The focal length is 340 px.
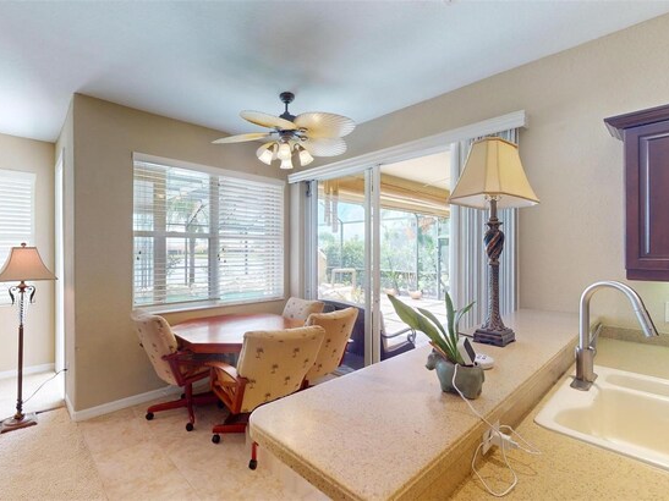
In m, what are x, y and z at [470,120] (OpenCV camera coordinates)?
(1.05, -1.00, 2.56)

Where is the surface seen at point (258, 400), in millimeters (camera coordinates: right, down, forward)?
(-494, 979, 2213)

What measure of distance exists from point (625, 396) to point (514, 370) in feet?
1.65

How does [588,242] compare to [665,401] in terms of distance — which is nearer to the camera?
[665,401]

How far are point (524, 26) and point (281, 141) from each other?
1.63 metres

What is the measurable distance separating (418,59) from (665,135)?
56.1 inches

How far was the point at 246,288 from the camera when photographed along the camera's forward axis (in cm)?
387

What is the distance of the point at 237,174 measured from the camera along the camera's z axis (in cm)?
372

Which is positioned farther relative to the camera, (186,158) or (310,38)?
(186,158)

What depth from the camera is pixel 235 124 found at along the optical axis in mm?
3439

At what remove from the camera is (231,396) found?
228 cm

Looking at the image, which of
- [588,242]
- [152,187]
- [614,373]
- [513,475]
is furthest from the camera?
[152,187]

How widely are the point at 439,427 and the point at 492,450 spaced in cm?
20

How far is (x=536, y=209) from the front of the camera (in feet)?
7.28

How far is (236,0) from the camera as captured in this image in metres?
1.74

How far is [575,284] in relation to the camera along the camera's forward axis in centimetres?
206

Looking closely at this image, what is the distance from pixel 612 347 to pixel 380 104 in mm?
2419

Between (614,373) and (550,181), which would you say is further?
(550,181)

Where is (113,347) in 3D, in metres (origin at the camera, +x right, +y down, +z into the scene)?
(-1.91, 0.84, 2.95)

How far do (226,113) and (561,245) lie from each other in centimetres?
294

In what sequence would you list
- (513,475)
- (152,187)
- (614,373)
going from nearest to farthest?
(513,475) → (614,373) → (152,187)

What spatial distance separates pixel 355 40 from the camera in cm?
206

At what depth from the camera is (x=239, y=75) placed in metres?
2.47
